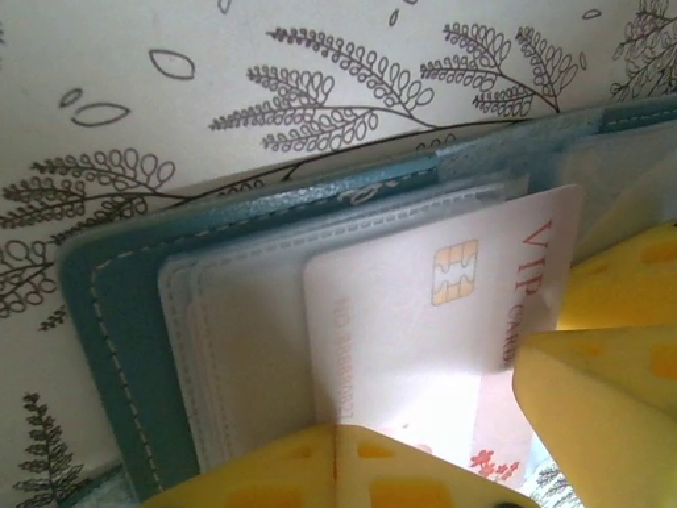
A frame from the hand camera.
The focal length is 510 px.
<question>How far does the point at <544, 109> sit from the pale VIP credit card at <412, 327>?</question>
<answer>around 0.048 m</answer>
<question>The pale VIP credit card at <412, 327> — depth?</question>
<answer>around 0.090 m</answer>
<question>Tell me the distance from the viewpoint to the point at <441, 313>.</question>
<answer>around 0.092 m</answer>
<question>What's the depth to the point at <410, 227>?</question>
<answer>around 0.083 m</answer>
<question>i need the depth for the point at <177, 346></question>
<answer>around 0.074 m</answer>
<question>Are the camera and the point at <398, 329> separated by more than 0.2 m? True or false?</question>
<answer>false</answer>
<question>Is the point at <121, 366> in front of the point at <544, 109>, as seen from the camera? True or false?</question>
<answer>true</answer>
